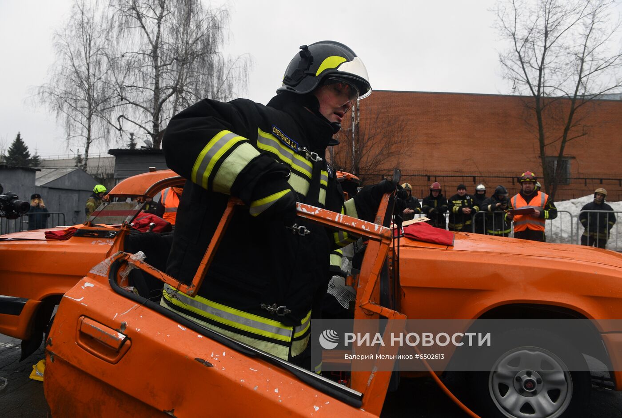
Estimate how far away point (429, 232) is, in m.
3.117
